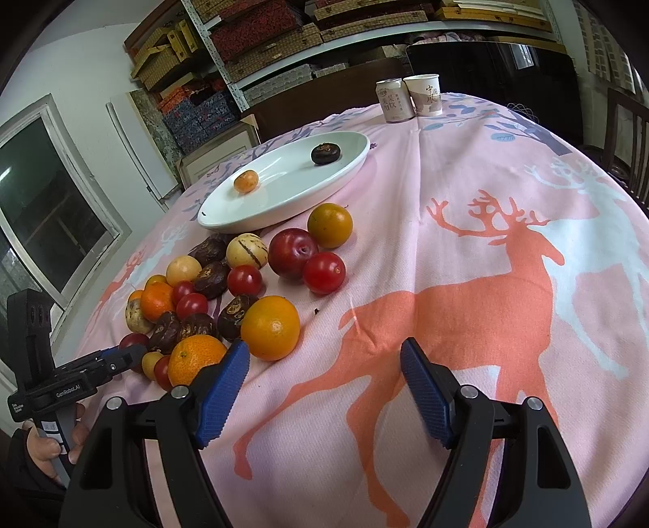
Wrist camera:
If I'm looking through this camera, how far away is the surface at (314, 78)?
101.3 centimetres

how much further back is the surface at (455, 253) compared to the surface at (450, 302)
2.9 centimetres

How far off is the surface at (441, 203) from whoever took this picture?
19.4 centimetres

What is the Euclidean distance between the surface at (241, 350) and the surface at (441, 203)?
19.1 centimetres

The surface at (515, 122) — depth?
24.3 centimetres

Depth reading at the surface at (494, 417)?
6.0 centimetres

